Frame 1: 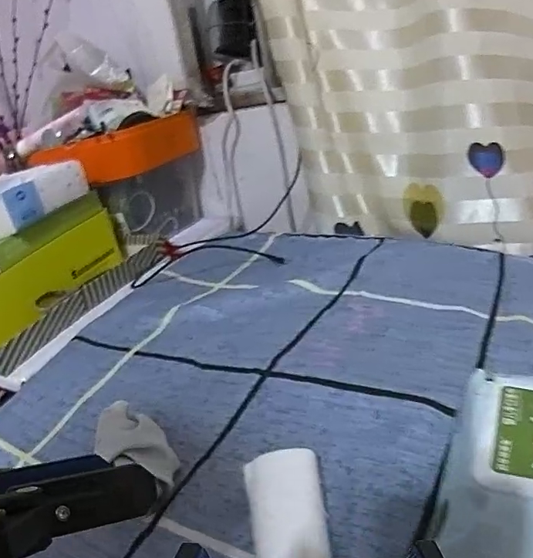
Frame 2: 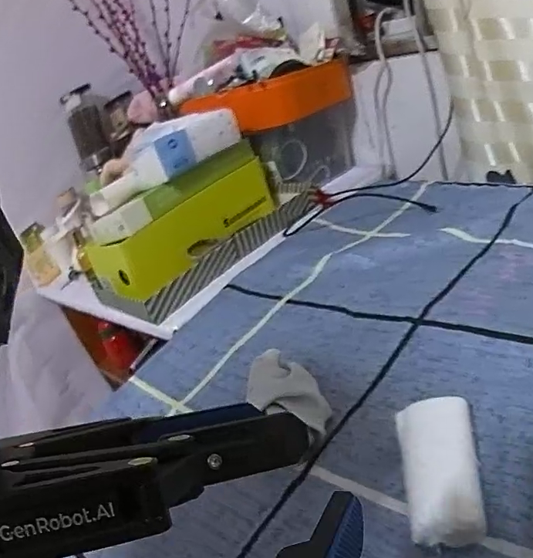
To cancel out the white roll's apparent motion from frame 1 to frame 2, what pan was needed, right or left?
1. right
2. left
1

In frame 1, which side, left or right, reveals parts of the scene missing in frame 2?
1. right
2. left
1

